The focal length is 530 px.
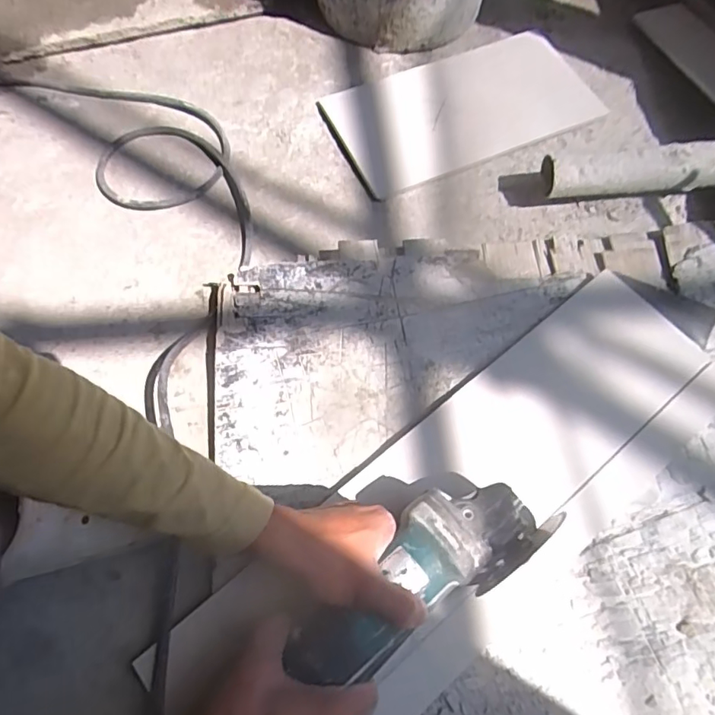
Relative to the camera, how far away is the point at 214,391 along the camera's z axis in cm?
52.7

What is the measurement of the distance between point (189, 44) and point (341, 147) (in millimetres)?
285

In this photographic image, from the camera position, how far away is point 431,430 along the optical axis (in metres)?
0.514

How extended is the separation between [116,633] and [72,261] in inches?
15.49

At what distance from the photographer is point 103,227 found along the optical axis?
624 mm

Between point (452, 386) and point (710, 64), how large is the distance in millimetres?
661

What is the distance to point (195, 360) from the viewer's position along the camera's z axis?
0.566 m

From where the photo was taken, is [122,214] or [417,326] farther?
[122,214]

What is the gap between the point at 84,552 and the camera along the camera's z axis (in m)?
0.453

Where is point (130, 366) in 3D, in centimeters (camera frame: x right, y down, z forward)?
(-24.2, 0.9, 56.7)

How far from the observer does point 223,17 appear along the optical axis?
774 millimetres

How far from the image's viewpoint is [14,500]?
0.415 meters

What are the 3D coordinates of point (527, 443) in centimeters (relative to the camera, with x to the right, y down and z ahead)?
(16.6, 8.4, 51.8)

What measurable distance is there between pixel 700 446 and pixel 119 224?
0.676 metres

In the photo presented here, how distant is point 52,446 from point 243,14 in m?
0.735

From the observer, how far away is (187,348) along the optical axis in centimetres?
56.4

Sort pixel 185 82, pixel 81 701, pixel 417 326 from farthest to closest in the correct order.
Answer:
pixel 185 82 → pixel 417 326 → pixel 81 701

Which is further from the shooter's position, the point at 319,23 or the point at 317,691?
the point at 319,23

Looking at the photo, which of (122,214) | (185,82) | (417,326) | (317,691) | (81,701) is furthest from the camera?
(185,82)

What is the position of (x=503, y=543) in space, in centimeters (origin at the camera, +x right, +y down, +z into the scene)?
(11.6, 14.8, 42.1)

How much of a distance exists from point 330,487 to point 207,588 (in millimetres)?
138

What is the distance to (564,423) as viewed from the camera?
1.729 feet

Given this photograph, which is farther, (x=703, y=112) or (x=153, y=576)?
(x=703, y=112)
